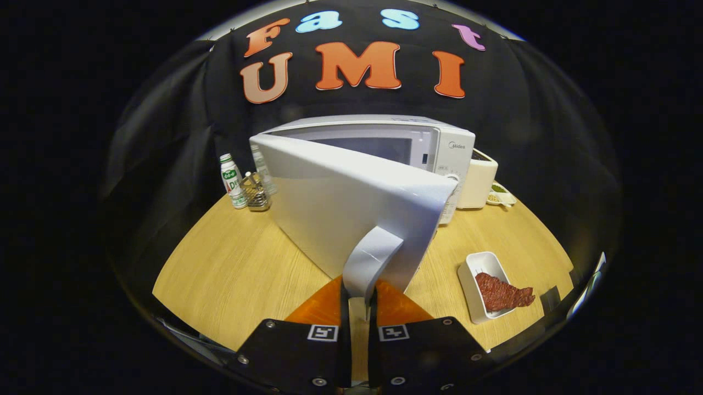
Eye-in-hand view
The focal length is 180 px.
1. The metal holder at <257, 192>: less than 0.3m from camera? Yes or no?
No.
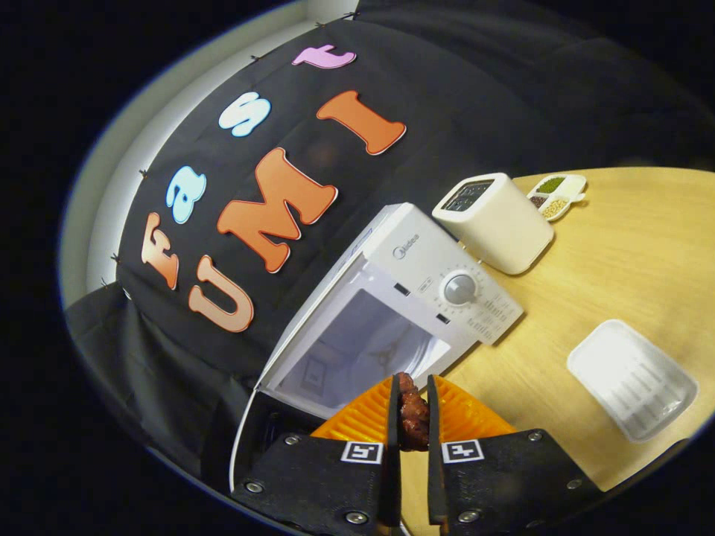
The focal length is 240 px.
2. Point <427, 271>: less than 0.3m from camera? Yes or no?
Yes.
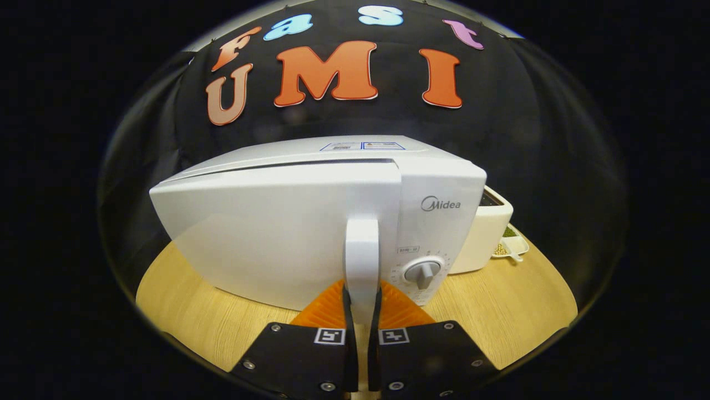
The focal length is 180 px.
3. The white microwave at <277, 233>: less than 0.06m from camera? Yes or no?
No.
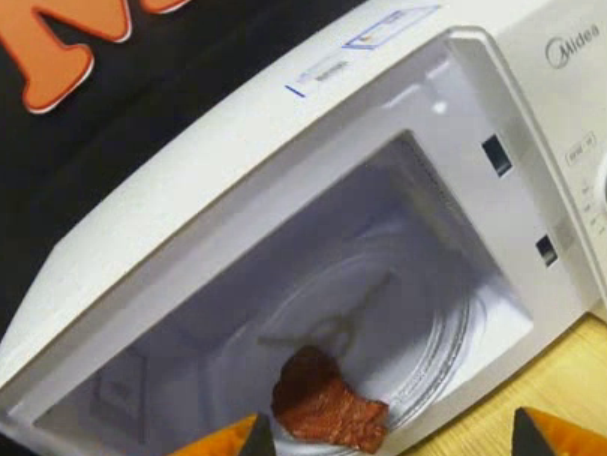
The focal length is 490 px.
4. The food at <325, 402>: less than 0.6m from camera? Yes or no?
Yes.
